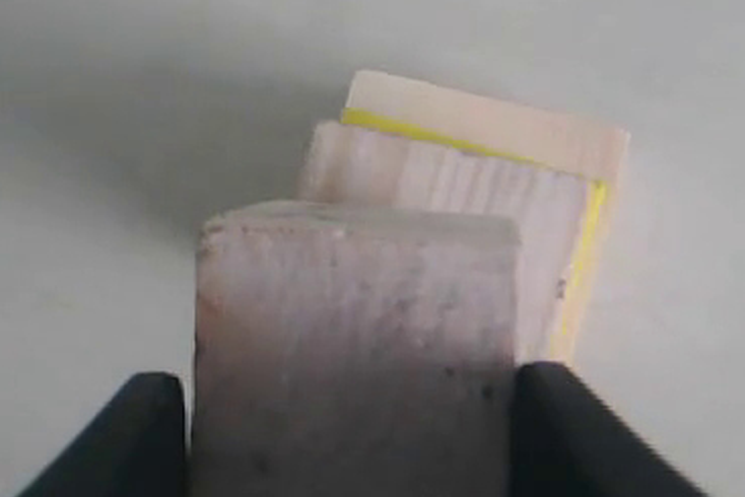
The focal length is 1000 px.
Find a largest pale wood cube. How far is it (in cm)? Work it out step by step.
Pixel: (354, 327)
Edge pixels: (196, 377), (510, 393)
Apparent size = sqrt((510 - 196)^2 + (393 - 377)^2) = 314 px
True size ≈ 3.5 cm
Distance = focal length * true size / apparent size = 1000 * 3.5 / 314 = 11.1 cm
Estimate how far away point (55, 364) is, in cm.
39.1
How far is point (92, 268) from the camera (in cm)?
38.9
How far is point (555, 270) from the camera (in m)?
0.164
